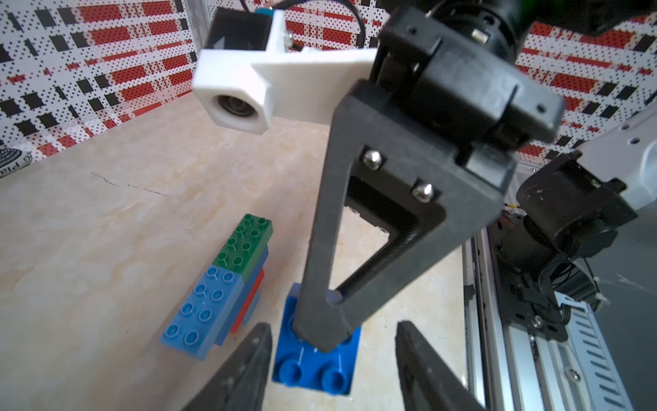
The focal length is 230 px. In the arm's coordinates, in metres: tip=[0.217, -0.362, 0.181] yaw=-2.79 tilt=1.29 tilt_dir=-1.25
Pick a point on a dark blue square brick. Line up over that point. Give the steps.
Dark blue square brick: at (316, 362)
Where the gripper would land: (332, 333)
Offset right in the picture ~ -0.006 m
Offset up in the picture ~ -0.008 m
Picture right, in the arm's axes = (cos(yaw), sin(yaw)) = (cos(-2.79), sin(-2.79)) = (-0.939, -0.344)
Picture up, in the arm's axes = (-sin(yaw), cos(yaw)) = (0.344, -0.939)
Move = offset right * picture right + offset up * picture up = -0.006 * (-0.939, -0.344) + (-0.008) * (0.344, -0.939) = (0.003, 0.010) m
Goal = tip + move = (0.217, -0.362) + (0.003, 0.010) = (0.220, -0.352) m
Length of the move = sqrt(0.003**2 + 0.010**2) = 0.010 m
Lined up before the move (within 0.02 m)? 0.010 < 0.02, so yes
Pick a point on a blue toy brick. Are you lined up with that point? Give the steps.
Blue toy brick: at (220, 292)
Where the gripper would land: (332, 333)
Offset right in the picture ~ -0.089 m
Offset up in the picture ~ 0.062 m
Picture right, in the arm's axes = (cos(yaw), sin(yaw)) = (cos(-2.79), sin(-2.79)) = (-0.939, -0.344)
Picture up, in the arm's axes = (-sin(yaw), cos(yaw)) = (0.344, -0.939)
Move = offset right * picture right + offset up * picture up = -0.089 * (-0.939, -0.344) + 0.062 * (0.344, -0.939) = (0.105, -0.028) m
Goal = tip + move = (0.217, -0.362) + (0.105, -0.028) = (0.322, -0.390) m
Length of the move = sqrt(0.105**2 + (-0.028)**2) = 0.109 m
Lined up (within 0.02 m)? 0.109 >= 0.02, so no
